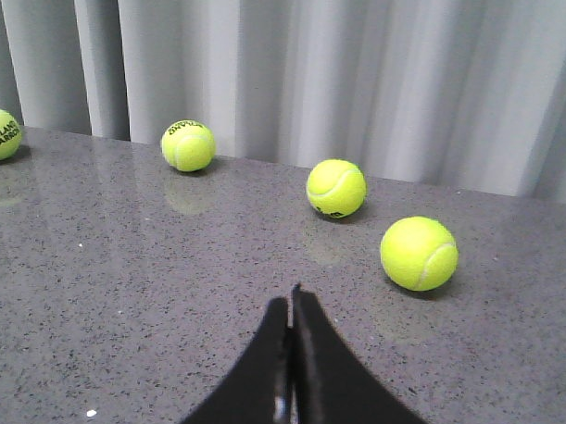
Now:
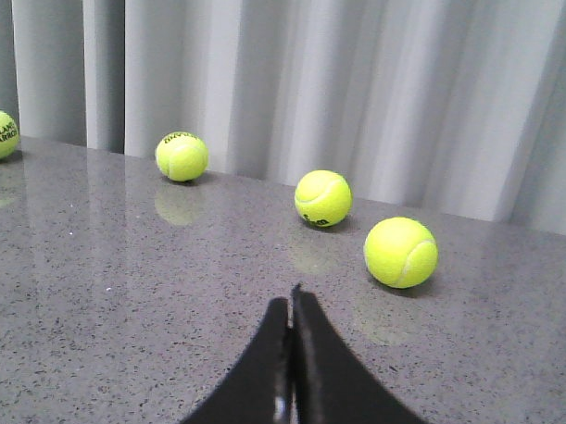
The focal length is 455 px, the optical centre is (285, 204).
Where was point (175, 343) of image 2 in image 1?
[189, 374]
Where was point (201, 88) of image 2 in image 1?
[204, 69]
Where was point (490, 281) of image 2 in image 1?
[513, 274]
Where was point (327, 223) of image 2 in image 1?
[341, 215]
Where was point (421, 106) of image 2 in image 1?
[439, 78]
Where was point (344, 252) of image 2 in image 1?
[359, 247]
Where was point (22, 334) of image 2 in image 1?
[37, 372]
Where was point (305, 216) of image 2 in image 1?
[318, 208]
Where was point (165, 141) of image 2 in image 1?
[169, 132]
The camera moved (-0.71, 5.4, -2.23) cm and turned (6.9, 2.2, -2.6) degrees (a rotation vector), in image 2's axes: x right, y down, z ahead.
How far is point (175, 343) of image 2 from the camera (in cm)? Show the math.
Same point in image 1: (189, 374)
Lens distortion: small
Corrected for the turn = (189, 374) rotated by (-6.9, -2.2, 2.6) degrees = (155, 436)
Disparity in y = 436 - 343 = 93 px
Pixels from centre = 436 - 204 = 232 px
Depth = (focal length × move down - pixels from centre × move ahead) / disparity = (455 × 5.4 - 232 × (-2.23)) / 93 = (2457 - (-517.36)) / 93 = 2974.36 / 93 = 32.0 cm
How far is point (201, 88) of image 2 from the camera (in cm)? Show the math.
Same point in image 1: (204, 69)
Lens distortion: small
Corrected for the turn = (204, 69) rotated by (-6.9, -2.2, 2.6) degrees = (193, 122)
Disparity in y = 122 - 88 = 34 px
Pixels from centre = 122 - 204 = -82 px
Depth = (focal length × move down - pixels from centre × move ahead) / disparity = (455 × 5.4 - (-82) × (-2.23)) / 34 = (2457 - 182.86) / 34 = 2274.14 / 34 = 66.9 cm
